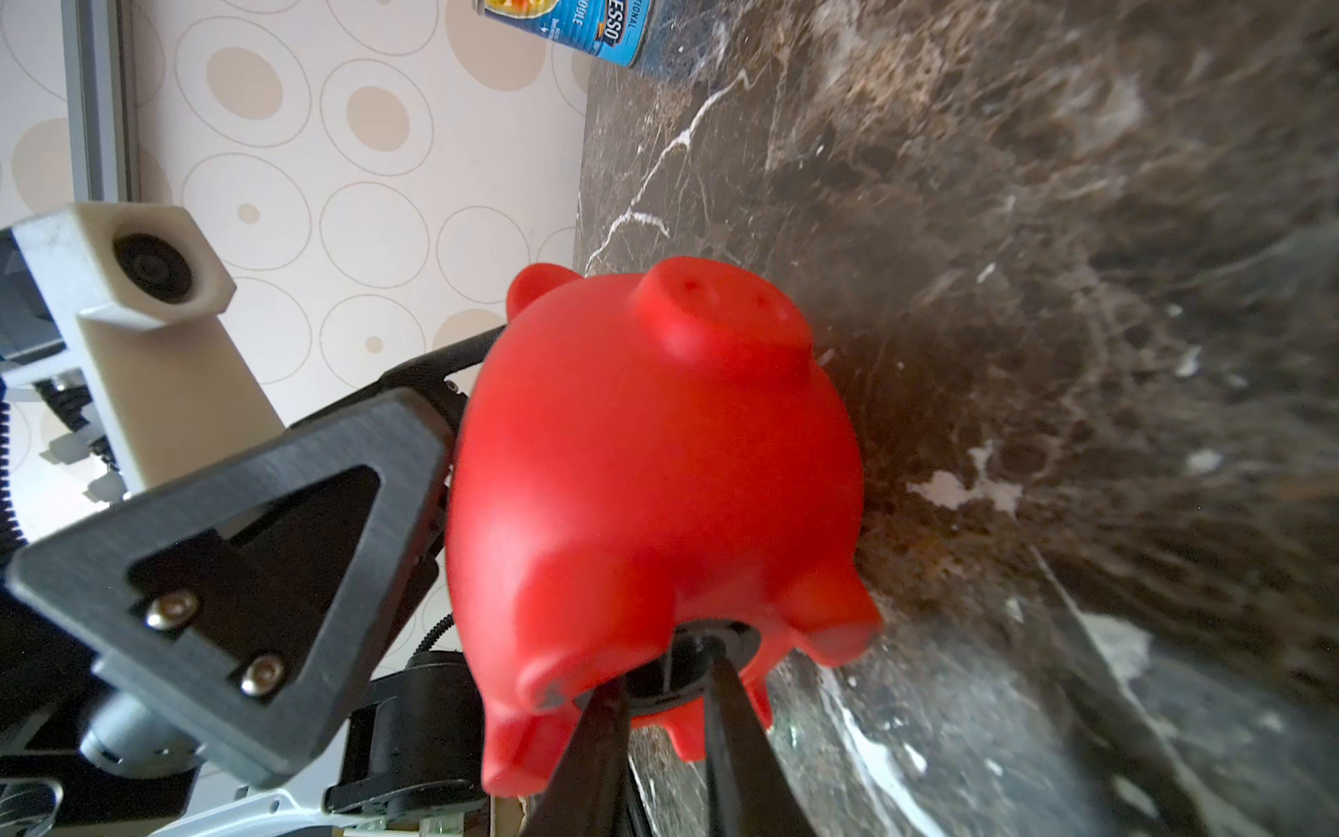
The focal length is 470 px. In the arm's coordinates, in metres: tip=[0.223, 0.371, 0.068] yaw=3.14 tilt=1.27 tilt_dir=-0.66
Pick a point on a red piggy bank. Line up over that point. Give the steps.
Red piggy bank: at (653, 530)
Spot straight below the gripper: (759, 671)
Offset right in the picture: about 0.022 m (measured parallel to the ground, though from here the point appears left of the landing spot)
Offset up in the picture: about 0.030 m
Picture right, in the arm's axes = (cos(yaw), sin(yaw)) = (cos(3.14), sin(3.14)) = (-1.000, 0.002)
Picture up, in the arm's axes = (-sin(yaw), cos(yaw)) = (-0.002, -1.000)
Move = offset right * picture right + offset up * picture up = 0.022 * (-1.000, 0.002) + 0.030 * (-0.002, -1.000) = (-0.022, -0.030) m
Target = tip + move = (0.223, 0.371) + (-0.022, -0.030) = (0.201, 0.341) m
Length of the move = sqrt((-0.022)^2 + (-0.030)^2) = 0.037 m
Lined up before the move (within 0.02 m)? 0.037 >= 0.02, so no
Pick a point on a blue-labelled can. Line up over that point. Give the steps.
Blue-labelled can: at (602, 27)
Spot straight below the gripper: (759, 671)
Offset right in the picture: about -0.179 m
Offset up in the picture: about 0.332 m
Picture right, in the arm's axes = (cos(yaw), sin(yaw)) = (cos(3.14), sin(3.14)) = (-1.000, 0.002)
Picture up, in the arm's axes = (-sin(yaw), cos(yaw)) = (-0.002, -1.000)
Move = offset right * picture right + offset up * picture up = -0.179 * (-1.000, 0.002) + 0.332 * (-0.002, -1.000) = (0.178, -0.332) m
Target = tip + move = (0.223, 0.371) + (0.178, -0.332) = (0.401, 0.039) m
Length of the move = sqrt(0.178^2 + (-0.332)^2) = 0.377 m
Lined up before the move (within 0.02 m)? 0.377 >= 0.02, so no
